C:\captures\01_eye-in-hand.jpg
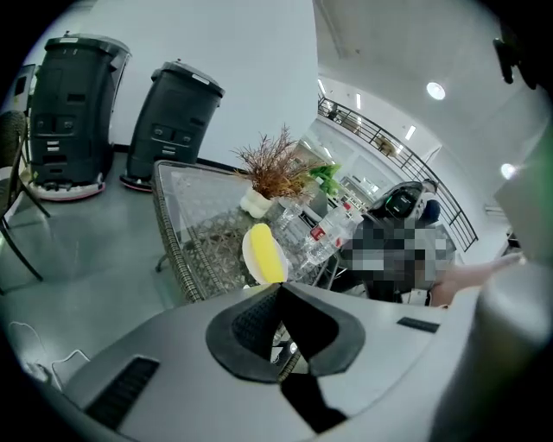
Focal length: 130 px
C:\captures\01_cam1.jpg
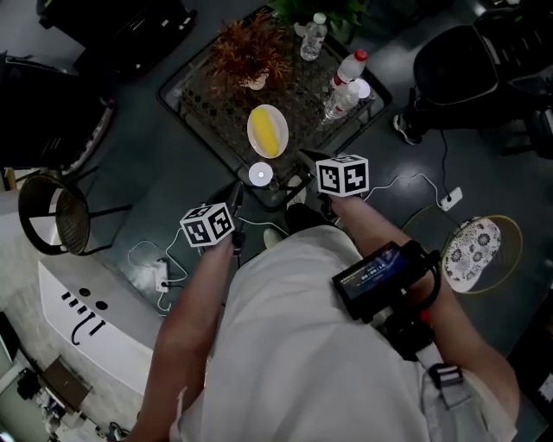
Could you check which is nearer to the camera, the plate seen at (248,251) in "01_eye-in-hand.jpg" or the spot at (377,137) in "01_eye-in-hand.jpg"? The plate seen at (248,251) in "01_eye-in-hand.jpg" is nearer.
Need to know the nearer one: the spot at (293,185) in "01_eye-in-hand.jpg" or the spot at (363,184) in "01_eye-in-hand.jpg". The spot at (293,185) in "01_eye-in-hand.jpg" is nearer the lens.
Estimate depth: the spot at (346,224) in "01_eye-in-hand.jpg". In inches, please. 15.2 inches or so.
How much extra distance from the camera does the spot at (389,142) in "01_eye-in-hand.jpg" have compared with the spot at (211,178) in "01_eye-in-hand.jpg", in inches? About 114.3 inches further away.
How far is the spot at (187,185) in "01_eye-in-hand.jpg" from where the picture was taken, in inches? About 13.3 inches.
